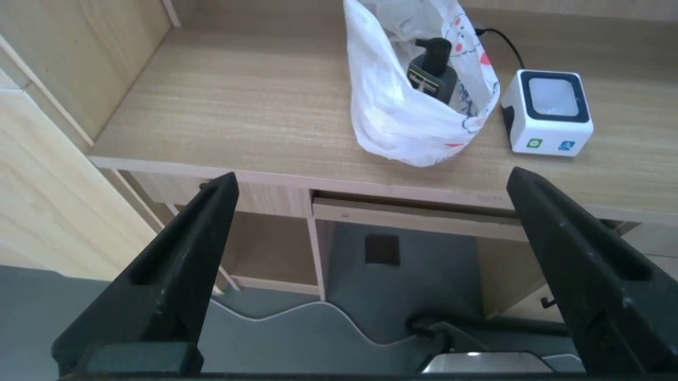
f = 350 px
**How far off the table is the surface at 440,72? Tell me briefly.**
The surface at 440,72 is 100 millimeters above the table.

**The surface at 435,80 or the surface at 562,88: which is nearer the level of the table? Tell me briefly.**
The one that's lower is the surface at 562,88.

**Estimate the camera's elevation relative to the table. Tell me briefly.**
The lens's height over the table is 390 millimeters.

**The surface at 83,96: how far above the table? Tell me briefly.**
Measured up from the table, the surface at 83,96 is at 54 millimeters.

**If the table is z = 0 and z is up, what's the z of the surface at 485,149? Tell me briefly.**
Measured up from the table, the surface at 485,149 is at 0 millimeters.

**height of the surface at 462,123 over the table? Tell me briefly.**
Measured up from the table, the surface at 462,123 is at 85 millimeters.

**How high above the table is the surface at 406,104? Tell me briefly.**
Relative to the table, the height of the surface at 406,104 is 105 millimeters.

